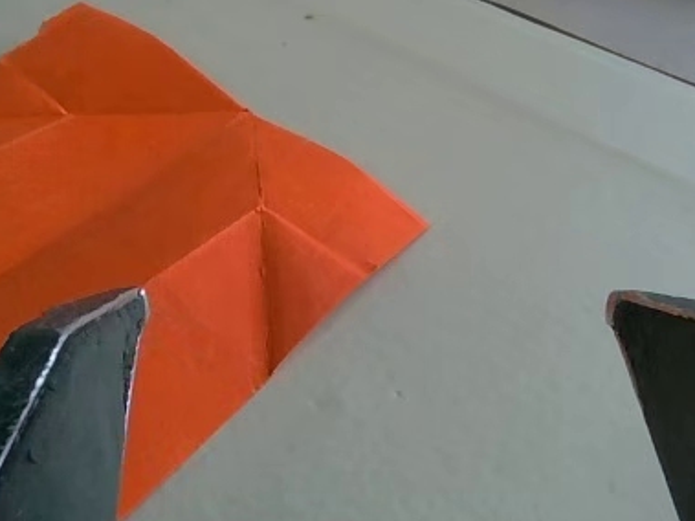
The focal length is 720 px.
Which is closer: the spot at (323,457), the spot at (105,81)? spot at (323,457)
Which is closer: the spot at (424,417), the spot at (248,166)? spot at (424,417)
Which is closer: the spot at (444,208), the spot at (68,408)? spot at (68,408)
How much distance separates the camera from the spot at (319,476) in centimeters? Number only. 13.7
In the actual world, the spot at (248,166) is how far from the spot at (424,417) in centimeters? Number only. 8.1
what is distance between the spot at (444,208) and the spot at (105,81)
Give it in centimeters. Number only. 10.5
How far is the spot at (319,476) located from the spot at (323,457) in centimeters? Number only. 0.4
